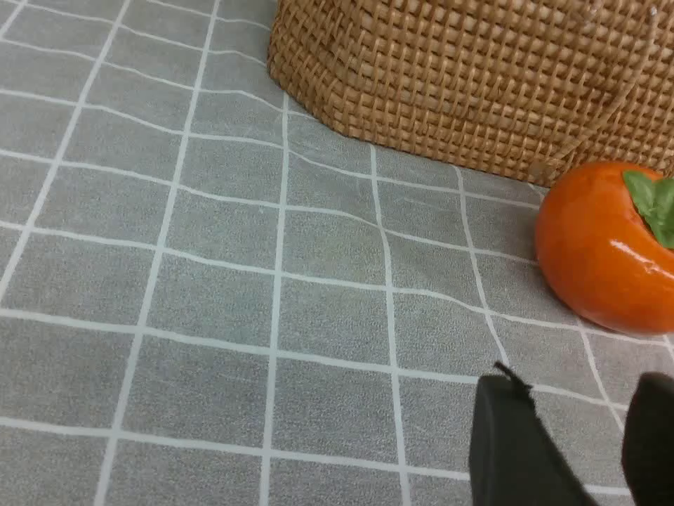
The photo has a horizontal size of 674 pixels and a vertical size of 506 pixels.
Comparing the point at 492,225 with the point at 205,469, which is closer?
the point at 205,469

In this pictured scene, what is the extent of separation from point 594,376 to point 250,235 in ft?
0.537

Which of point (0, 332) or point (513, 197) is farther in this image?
point (513, 197)

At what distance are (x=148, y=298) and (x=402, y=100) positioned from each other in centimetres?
16.6

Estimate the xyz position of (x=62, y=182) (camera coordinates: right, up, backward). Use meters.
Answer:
(-0.113, 0.029, -0.262)

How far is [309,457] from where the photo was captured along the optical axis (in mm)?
212

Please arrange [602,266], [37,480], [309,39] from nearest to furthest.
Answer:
[37,480], [602,266], [309,39]

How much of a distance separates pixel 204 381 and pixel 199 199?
9.2 centimetres

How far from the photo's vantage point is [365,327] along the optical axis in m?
0.259

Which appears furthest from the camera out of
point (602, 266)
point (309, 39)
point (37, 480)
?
point (309, 39)

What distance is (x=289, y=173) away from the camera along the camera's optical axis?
1.023 ft

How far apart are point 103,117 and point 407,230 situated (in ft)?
0.505

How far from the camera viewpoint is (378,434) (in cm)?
22.7

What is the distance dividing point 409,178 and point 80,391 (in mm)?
199

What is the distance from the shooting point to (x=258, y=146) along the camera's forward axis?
31.9 centimetres

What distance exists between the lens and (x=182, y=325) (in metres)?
0.232

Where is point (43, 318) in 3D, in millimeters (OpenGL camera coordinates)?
(-100, -22, -217)

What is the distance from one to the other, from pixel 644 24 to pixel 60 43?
0.285 m

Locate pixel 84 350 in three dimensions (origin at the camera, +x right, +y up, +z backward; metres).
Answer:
(-0.085, -0.033, -0.213)

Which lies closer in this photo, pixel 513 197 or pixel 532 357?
pixel 532 357

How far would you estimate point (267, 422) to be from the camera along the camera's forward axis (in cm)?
21.6

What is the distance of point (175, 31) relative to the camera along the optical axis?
0.371 m

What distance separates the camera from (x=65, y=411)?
0.645ft
